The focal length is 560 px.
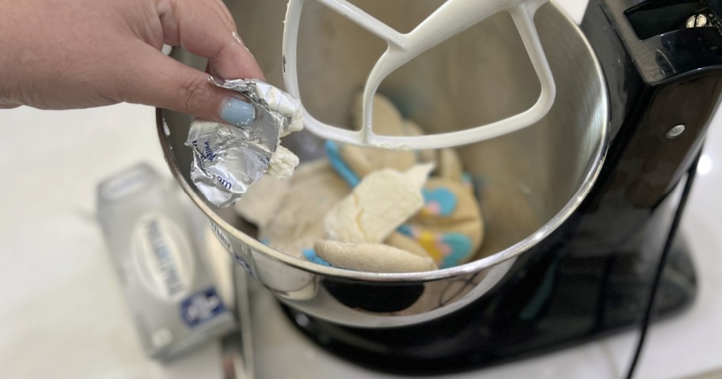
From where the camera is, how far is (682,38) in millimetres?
293

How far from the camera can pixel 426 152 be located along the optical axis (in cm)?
49

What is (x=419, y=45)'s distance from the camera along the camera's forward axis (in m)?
0.29

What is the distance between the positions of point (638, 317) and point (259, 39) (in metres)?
0.35

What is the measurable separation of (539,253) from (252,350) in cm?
23

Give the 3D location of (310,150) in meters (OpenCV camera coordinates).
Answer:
(-0.04, -0.03, 0.49)

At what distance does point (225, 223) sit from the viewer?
27 cm

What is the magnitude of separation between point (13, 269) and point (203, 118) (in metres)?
0.33

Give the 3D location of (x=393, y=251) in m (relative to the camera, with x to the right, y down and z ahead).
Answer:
(0.02, 0.03, 0.30)

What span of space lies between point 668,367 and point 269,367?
30cm

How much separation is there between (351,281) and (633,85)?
0.58 ft

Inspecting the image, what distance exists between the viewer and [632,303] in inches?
16.7

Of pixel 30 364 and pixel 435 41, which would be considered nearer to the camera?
pixel 435 41

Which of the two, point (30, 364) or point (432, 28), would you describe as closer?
point (432, 28)

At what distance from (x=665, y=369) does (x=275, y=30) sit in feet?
1.25

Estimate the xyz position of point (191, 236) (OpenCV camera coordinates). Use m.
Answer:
(-0.15, 0.04, 0.49)

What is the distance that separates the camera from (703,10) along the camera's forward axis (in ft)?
1.01

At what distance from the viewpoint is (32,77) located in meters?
0.25

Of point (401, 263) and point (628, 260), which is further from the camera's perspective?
point (628, 260)

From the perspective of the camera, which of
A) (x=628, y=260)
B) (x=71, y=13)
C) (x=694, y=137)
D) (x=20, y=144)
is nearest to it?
(x=71, y=13)

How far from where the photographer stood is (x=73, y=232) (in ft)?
1.70

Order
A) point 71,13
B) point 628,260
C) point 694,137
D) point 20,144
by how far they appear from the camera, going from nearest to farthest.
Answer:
point 71,13, point 694,137, point 628,260, point 20,144

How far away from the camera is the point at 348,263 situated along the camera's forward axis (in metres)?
0.30
